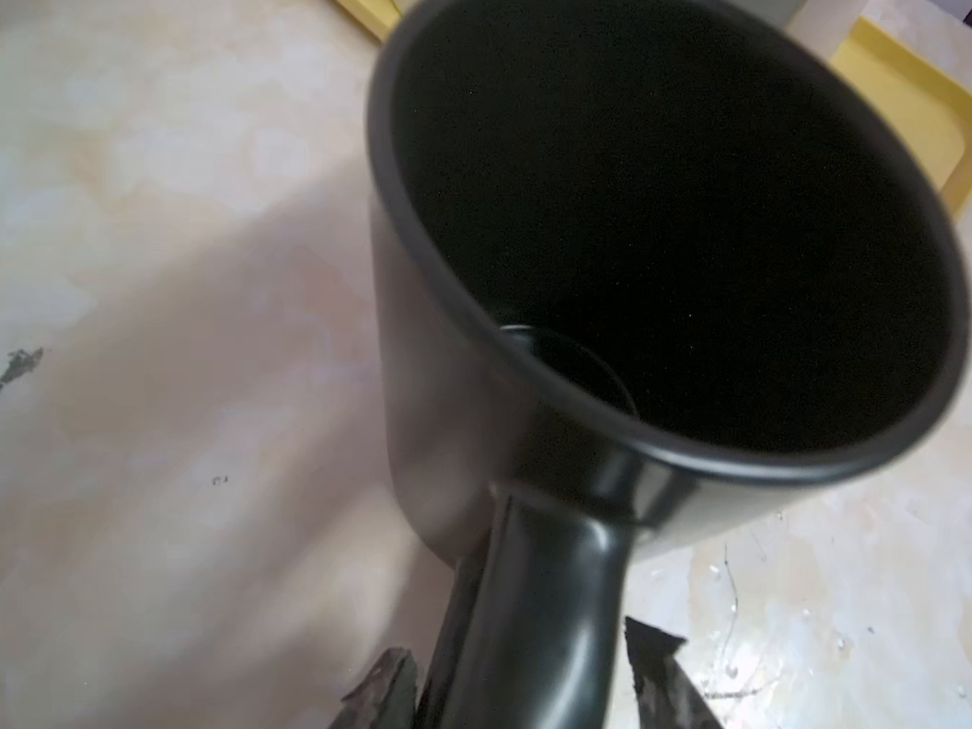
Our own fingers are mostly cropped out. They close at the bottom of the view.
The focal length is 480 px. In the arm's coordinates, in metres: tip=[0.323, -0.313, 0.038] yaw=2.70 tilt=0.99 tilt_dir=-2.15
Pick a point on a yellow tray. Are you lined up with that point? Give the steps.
Yellow tray: at (933, 112)
Spot straight below the gripper: (517, 682)
Gap right in the image ≈ 0.258 m
Gap up in the image ≈ 0.276 m
Image right, in the arm's axes = (cos(yaw), sin(yaw)) = (cos(2.70), sin(2.70)) = (-0.904, 0.427)
Image up, in the arm's axes = (-sin(yaw), cos(yaw)) = (-0.427, -0.904)
Move = gap right × image right + gap up × image up = 0.258 × (-0.904, 0.427) + 0.276 × (-0.427, -0.904) = (-0.351, -0.139) m
Target = tip + move = (0.323, -0.313) + (-0.351, -0.139) = (-0.028, -0.452) m
Length of the move = √((-0.351)² + (-0.139)²) = 0.378 m
Lined up (within 0.02 m)? 0.378 ≥ 0.02, so no
